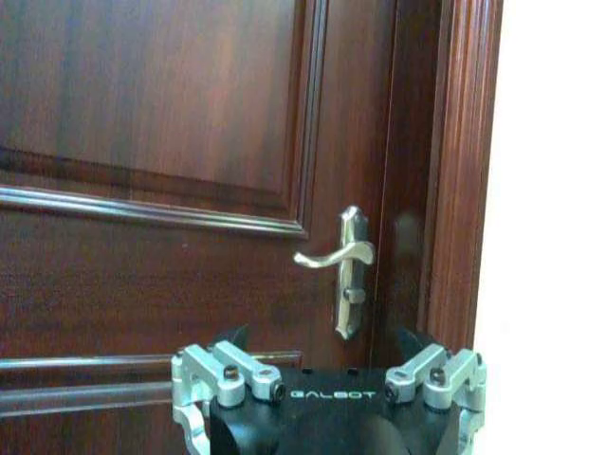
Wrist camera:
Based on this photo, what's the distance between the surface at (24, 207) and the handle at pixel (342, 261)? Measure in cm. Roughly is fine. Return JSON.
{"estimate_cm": 37}
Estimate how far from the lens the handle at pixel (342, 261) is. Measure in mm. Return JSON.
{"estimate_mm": 439}
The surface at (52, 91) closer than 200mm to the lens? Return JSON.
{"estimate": false}
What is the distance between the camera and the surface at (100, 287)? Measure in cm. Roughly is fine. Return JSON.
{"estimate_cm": 34}
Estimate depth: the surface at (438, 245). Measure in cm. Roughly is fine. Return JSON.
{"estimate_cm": 38}
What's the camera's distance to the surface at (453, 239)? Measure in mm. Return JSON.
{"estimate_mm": 376}
